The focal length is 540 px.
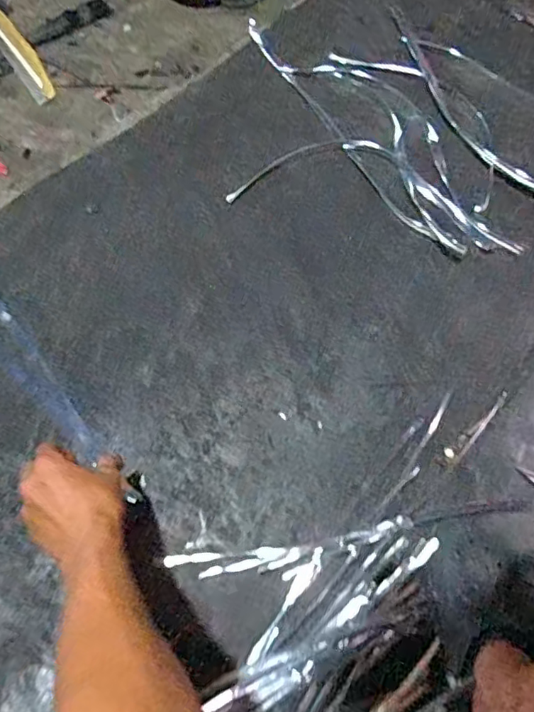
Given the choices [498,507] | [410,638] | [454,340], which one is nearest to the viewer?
[410,638]

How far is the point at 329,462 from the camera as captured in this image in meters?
0.644

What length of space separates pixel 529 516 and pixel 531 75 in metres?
0.671

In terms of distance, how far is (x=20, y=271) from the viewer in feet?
2.362

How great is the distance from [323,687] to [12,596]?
327mm

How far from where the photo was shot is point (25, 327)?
0.694 meters

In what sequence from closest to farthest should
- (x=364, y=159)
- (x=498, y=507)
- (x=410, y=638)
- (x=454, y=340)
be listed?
(x=410, y=638)
(x=498, y=507)
(x=454, y=340)
(x=364, y=159)

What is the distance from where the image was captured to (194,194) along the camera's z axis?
2.597 ft

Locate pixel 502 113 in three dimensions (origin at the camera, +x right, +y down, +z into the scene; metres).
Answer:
(0.363, -0.374, 0.823)

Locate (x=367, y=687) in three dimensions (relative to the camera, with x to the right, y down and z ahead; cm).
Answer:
(9.9, 32.4, 52.4)

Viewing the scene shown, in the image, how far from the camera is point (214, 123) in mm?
838

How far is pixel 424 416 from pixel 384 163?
1.233ft

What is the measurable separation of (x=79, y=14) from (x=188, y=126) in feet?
1.117

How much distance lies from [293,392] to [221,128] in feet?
1.439

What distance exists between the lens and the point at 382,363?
0.691 m

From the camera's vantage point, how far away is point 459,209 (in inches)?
29.70

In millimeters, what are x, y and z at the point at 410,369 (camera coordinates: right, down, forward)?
(185, 17, 691)

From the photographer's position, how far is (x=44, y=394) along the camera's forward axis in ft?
2.180

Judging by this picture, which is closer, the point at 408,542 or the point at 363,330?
the point at 408,542

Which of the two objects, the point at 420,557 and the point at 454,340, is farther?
the point at 454,340

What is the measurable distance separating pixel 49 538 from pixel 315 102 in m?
0.711

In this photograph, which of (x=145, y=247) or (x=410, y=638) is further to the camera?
(x=145, y=247)

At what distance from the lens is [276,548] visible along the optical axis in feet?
1.976
